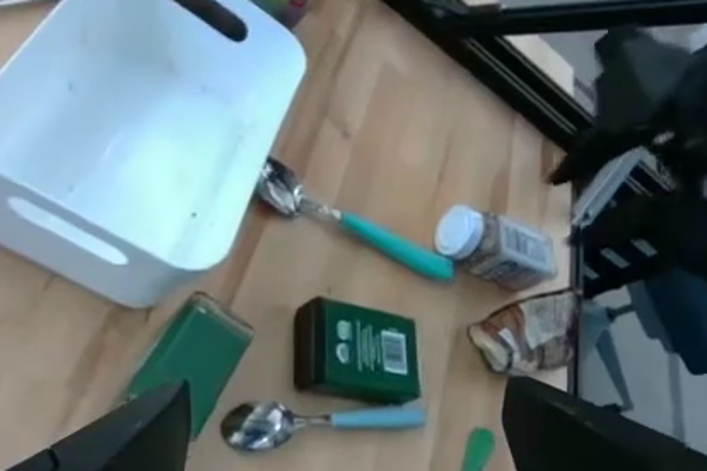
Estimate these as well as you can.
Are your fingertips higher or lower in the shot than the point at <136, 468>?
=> Higher.
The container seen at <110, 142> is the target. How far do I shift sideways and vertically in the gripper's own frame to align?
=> Left by 5.1 in, then up by 1.3 in.
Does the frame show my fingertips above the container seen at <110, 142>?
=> No.
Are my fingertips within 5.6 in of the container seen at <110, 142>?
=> No.
